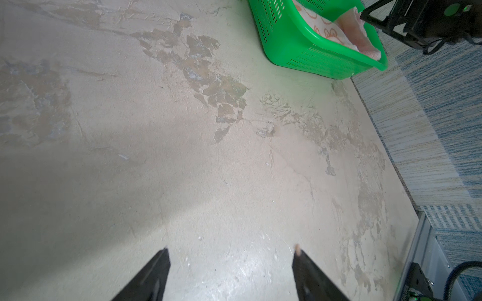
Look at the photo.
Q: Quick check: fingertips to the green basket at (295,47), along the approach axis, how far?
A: approx. 27.1 cm
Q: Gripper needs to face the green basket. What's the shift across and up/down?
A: 11.6 cm right, 9.9 cm up
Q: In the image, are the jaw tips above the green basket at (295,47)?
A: no
